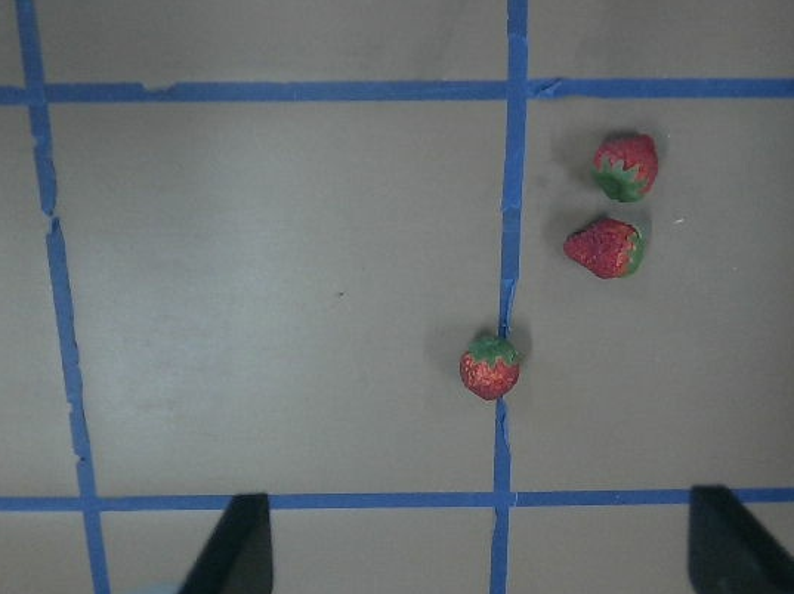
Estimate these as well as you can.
Q: How much reach is still needed along the approach axis to get level with the strawberry at (606,247)?
(A) 19.0 centimeters
(B) 5.2 centimeters
(C) 9.9 centimeters
A: A
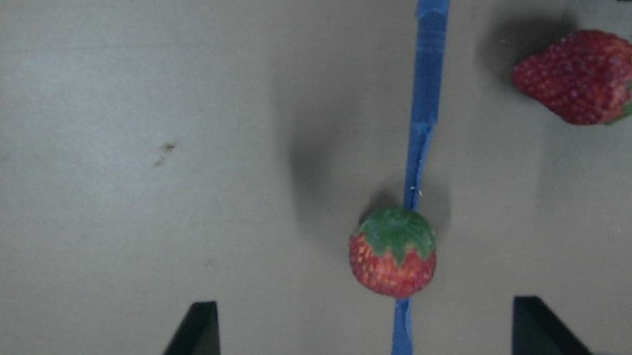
Q: How much reach is still needed along the approach axis to get level with the strawberry at (392,244), in centimeters?
A: 0.8 centimeters.
